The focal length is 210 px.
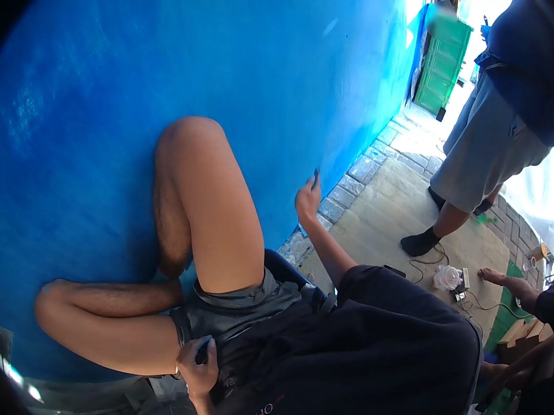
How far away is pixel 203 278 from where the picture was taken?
395 millimetres

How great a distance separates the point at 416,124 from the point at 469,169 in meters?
1.448

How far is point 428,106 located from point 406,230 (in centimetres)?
160.6

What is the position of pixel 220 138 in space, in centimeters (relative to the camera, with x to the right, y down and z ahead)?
(-8.4, -10.2, 29.5)

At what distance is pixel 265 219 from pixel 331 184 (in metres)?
0.523

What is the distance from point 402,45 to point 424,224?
3.710 feet

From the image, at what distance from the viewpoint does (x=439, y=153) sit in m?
1.308

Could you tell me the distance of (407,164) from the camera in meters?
1.244

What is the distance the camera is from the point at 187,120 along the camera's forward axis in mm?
264

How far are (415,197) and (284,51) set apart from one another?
115.9 cm

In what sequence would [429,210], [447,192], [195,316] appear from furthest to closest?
1. [429,210]
2. [447,192]
3. [195,316]

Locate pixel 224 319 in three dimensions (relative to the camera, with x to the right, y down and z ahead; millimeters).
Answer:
(-104, 217, 365)

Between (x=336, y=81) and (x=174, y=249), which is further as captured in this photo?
(x=336, y=81)

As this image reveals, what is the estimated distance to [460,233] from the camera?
0.931m

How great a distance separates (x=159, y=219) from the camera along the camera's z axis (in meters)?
0.367

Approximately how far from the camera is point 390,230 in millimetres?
1027

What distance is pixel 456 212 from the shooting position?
70.8 cm

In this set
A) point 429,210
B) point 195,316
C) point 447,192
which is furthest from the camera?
point 429,210

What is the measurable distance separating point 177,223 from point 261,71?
36.0 cm

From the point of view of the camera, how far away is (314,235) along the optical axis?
1.533 ft

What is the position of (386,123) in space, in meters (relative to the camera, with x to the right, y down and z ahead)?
(0.861, -0.671, 1.425)

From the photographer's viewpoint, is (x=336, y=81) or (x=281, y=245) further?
(x=281, y=245)

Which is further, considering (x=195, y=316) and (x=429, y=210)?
(x=429, y=210)
